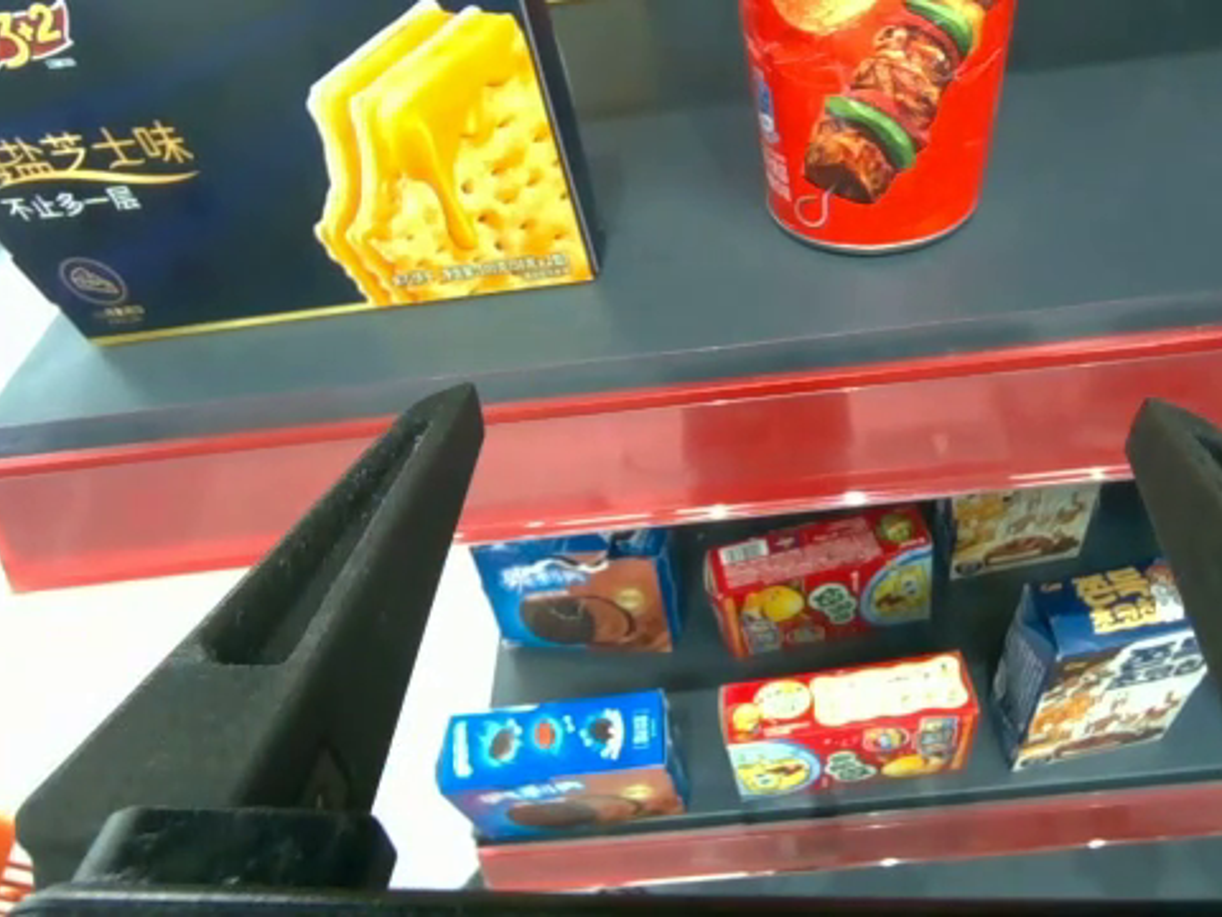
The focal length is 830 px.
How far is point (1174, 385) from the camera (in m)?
0.22
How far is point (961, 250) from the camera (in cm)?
24.6
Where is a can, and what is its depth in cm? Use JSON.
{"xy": [877, 72], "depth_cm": 20.4}
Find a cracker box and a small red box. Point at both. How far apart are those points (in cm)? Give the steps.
Cracker box: pixel (836, 727), depth ≈ 47.0 cm
Small red box: pixel (826, 582), depth ≈ 53.2 cm
Difference across the image ≈ 7.4 cm
Depth difference = 53.2 - 47.0 = 6.2 cm
Straight-line distance = √(difference across the image² + depth difference²) = √(7.4² + 6.2²) = 9.7 cm
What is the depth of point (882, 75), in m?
0.20
